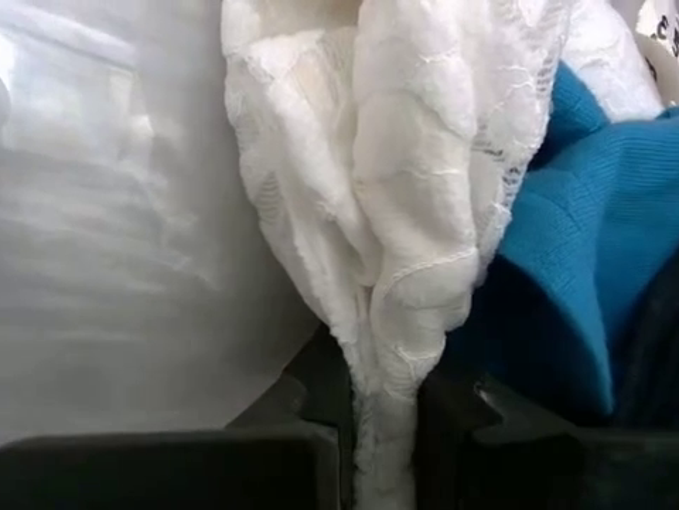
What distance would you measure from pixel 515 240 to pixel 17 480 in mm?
84

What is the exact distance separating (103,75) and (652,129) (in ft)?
0.39

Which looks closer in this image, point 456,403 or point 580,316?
point 456,403

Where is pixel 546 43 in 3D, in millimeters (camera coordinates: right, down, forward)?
(38, -38, 84)

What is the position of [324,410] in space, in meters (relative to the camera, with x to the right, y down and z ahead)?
(-0.002, 0.022, 0.064)

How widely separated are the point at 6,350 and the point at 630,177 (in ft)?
0.44

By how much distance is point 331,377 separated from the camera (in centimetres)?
7.4

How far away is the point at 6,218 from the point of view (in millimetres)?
76

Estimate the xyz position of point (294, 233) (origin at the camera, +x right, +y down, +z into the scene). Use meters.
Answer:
(-0.008, -0.004, 0.086)

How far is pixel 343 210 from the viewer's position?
0.273 ft

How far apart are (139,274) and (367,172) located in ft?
0.17

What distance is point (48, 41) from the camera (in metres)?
0.08

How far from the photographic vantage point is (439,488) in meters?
0.07

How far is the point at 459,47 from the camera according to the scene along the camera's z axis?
0.08m

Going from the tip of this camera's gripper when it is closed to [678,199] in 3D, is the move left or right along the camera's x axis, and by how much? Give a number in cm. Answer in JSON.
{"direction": "right", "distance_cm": 7.5}

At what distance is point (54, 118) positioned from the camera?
80 mm

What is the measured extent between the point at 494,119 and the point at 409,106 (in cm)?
1.6

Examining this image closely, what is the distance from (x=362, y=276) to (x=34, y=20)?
7.2 cm

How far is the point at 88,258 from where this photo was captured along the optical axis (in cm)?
8.5

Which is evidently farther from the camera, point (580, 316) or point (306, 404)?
point (580, 316)

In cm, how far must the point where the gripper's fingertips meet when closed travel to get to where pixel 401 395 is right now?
3.0

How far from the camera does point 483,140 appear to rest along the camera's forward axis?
0.08 metres

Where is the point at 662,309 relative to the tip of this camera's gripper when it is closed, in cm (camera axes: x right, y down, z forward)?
(7.3, -0.7, 0.6)
